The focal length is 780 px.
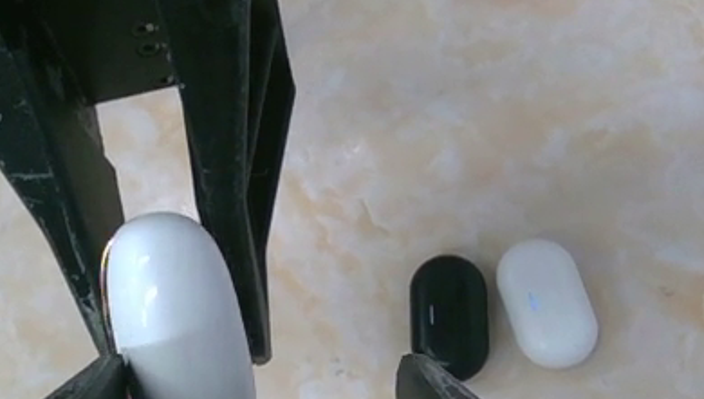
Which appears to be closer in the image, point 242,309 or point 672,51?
point 242,309

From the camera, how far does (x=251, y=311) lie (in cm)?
16.7

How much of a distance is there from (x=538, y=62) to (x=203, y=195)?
344 millimetres

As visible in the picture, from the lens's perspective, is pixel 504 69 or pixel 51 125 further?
pixel 504 69

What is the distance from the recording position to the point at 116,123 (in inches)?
19.95

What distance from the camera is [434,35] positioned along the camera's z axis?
0.482 m

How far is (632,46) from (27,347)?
0.399 metres

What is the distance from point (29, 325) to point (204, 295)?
1.250ft

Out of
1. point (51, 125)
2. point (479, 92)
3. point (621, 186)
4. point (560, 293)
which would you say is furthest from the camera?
point (479, 92)

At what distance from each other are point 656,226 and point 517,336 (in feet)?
0.310

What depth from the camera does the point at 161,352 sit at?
5.26 inches

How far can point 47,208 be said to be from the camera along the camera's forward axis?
0.507ft

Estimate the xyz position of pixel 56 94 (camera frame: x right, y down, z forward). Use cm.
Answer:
(-6.4, -2.2, 16.6)

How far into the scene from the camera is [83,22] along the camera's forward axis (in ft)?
0.584

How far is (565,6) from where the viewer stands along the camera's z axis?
1.549 ft

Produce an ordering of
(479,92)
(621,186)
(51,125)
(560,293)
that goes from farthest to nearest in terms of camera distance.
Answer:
(479,92)
(621,186)
(560,293)
(51,125)

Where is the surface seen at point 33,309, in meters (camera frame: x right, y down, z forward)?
(-0.202, 0.070, 0.475)

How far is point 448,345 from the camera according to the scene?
39.7 cm

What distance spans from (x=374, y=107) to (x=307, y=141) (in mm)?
45

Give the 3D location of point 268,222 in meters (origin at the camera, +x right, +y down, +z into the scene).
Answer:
(-0.021, 0.006, 0.193)

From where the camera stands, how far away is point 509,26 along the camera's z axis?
1.556ft

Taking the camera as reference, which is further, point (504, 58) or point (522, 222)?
point (504, 58)

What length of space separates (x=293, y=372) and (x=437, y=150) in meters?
0.151
